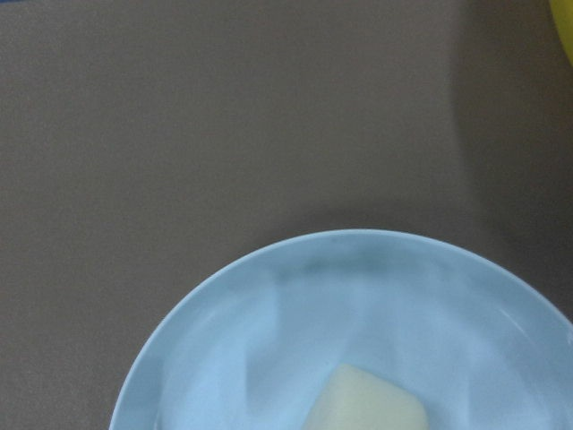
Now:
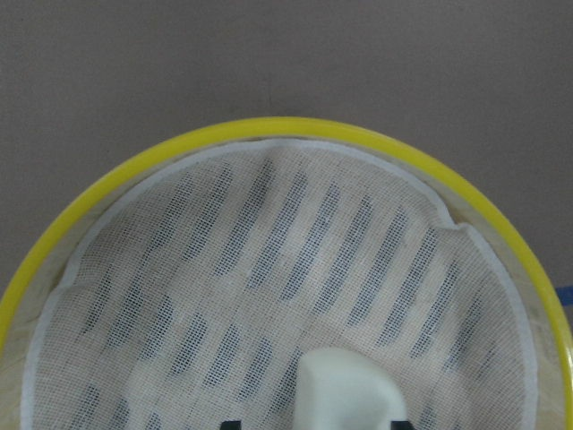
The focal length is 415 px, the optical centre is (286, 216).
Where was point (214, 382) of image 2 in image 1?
out of view
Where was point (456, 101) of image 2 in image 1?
out of view
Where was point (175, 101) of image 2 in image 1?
out of view
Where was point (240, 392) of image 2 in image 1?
out of view
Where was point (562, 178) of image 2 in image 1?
out of view
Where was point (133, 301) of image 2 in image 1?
out of view
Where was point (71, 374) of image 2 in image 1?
out of view
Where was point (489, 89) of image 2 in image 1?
out of view
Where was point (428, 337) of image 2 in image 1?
out of view
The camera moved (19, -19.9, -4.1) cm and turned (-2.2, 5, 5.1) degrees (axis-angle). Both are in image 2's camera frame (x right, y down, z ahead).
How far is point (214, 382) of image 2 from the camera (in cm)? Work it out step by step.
In image 1: out of view, so can't triangulate
Depth ≈ 18.1 cm
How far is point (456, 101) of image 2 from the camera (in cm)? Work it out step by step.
In image 1: out of view, so can't triangulate
Depth ≈ 20.4 cm
